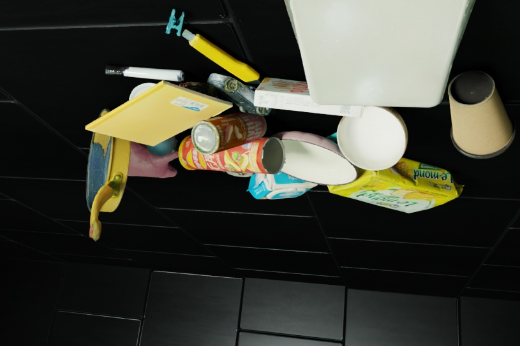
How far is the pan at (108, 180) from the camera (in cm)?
103.4
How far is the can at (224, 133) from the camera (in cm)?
98.8
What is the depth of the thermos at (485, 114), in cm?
86.6
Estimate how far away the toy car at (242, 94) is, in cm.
94.3
